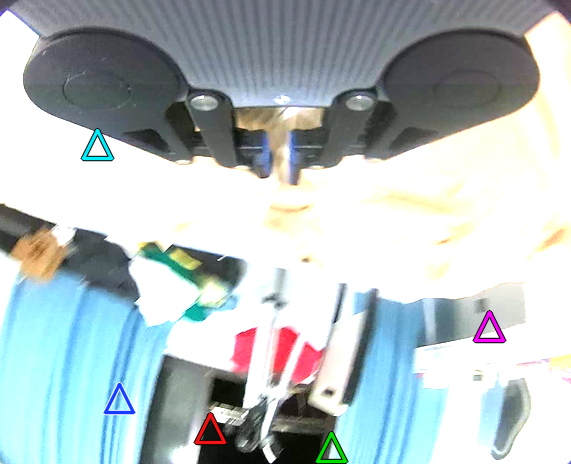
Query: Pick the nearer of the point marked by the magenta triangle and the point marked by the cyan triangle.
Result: The point marked by the cyan triangle
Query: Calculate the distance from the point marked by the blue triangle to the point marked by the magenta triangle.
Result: 2284 millimetres
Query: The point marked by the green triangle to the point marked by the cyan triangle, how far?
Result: 1870 millimetres
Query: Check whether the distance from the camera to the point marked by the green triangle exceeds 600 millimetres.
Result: Yep
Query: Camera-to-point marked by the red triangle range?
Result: 1350 millimetres
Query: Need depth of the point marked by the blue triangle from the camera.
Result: 1091 millimetres
